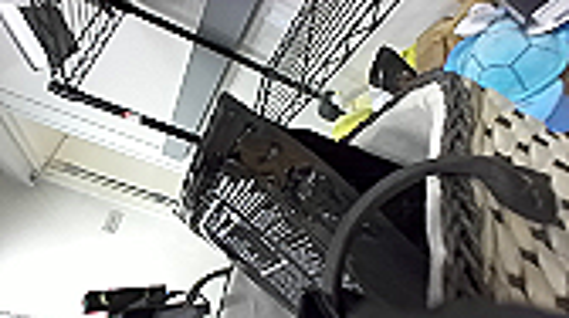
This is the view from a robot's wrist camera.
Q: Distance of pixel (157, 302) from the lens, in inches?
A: I'd say 17.1 inches.
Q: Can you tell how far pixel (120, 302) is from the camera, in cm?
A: Pixel (120, 302) sits about 41.7 centimetres away.
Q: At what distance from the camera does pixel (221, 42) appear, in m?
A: 0.643 metres, roughly.
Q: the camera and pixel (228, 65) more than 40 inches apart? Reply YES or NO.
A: NO
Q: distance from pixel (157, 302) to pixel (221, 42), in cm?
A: 51.6 centimetres or so.
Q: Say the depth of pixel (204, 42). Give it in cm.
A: The camera is 65.1 centimetres from pixel (204, 42).
